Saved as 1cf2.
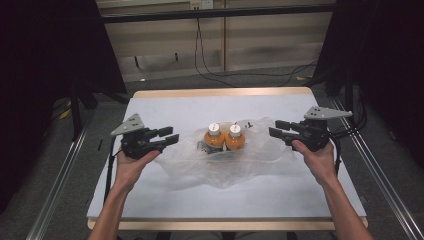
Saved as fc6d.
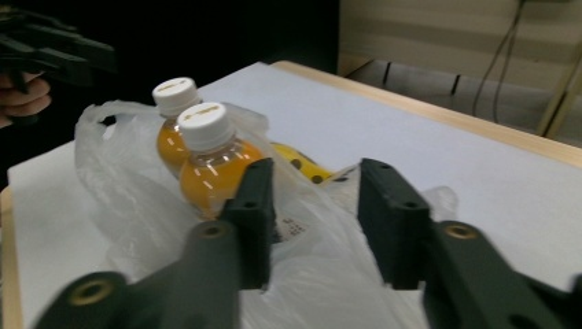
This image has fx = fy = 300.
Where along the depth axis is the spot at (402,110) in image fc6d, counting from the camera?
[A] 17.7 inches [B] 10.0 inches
A
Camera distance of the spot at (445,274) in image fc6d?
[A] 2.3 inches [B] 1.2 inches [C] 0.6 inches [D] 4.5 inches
A
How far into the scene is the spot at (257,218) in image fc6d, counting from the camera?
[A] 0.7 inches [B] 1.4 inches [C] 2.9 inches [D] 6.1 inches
C
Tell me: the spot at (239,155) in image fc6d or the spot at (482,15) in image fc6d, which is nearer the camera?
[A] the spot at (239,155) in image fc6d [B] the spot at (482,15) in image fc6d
A
